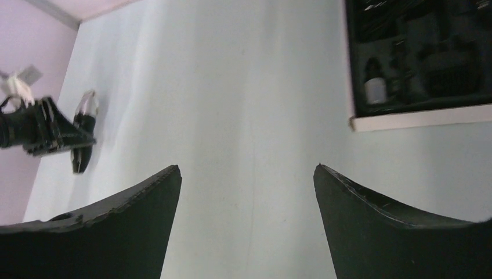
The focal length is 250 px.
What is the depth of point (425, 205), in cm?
28.7
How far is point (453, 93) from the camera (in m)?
0.26
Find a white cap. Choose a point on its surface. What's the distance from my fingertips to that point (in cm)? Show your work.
Where the fingertips would meet: pixel (247, 169), depth ≈ 14.9 cm
White cap: pixel (376, 90), depth ≈ 29.1 cm
Ahead = object depth − fingertip depth = 29.1 − 14.9 = 14.2 cm
Right of the fingertips ≈ 15.2 cm
Down from the fingertips ≈ -7.6 cm
Total distance = √(ahead² + right² + down²) = √(14.2² + 15.2² + (-7.6)²) = 22.1 cm
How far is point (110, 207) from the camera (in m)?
0.08
